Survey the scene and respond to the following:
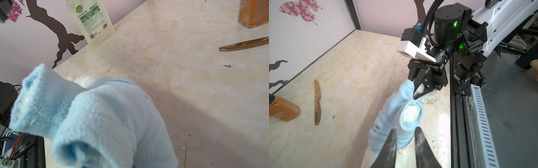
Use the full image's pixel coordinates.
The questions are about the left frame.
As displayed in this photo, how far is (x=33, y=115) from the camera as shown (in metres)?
0.069

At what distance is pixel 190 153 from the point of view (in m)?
0.217

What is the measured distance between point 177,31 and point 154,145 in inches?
15.94

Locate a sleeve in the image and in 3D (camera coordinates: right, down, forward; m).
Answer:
(36, 98), at (-0.057, 0.008, 0.070)

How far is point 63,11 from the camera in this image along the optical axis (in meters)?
0.568

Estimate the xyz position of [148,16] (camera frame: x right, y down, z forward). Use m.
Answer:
(0.057, -0.270, 0.583)

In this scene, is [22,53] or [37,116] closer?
[37,116]

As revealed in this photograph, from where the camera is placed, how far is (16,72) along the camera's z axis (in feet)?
1.801

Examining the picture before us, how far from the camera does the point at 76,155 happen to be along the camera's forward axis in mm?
56

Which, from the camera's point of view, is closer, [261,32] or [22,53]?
[261,32]

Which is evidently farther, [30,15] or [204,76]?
[30,15]

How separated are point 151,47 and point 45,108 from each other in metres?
0.386

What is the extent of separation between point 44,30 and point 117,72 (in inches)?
17.12

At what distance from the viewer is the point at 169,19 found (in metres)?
0.505

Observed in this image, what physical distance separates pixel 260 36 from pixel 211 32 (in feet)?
0.299

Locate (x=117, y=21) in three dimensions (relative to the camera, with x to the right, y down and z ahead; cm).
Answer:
(-10.1, -32.9, 74.1)

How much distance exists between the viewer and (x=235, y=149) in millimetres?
207

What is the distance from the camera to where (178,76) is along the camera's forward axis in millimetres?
318
